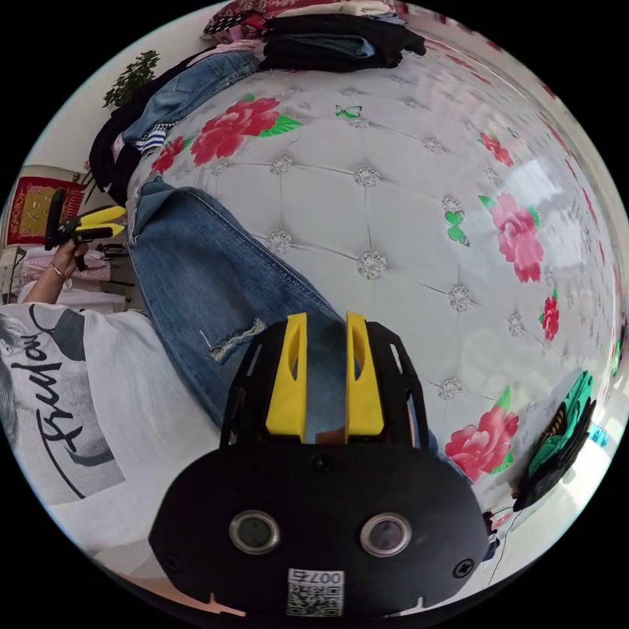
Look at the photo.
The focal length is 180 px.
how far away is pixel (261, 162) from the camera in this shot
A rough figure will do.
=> Depth: 21 centimetres.
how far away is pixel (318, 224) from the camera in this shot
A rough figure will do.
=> Depth: 21 centimetres.
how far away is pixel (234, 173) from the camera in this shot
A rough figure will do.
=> Depth: 22 centimetres.
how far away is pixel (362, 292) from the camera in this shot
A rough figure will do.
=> Depth: 21 centimetres.
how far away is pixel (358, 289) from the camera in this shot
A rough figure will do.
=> Depth: 21 centimetres.
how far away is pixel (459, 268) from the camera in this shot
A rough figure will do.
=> Depth: 19 centimetres.
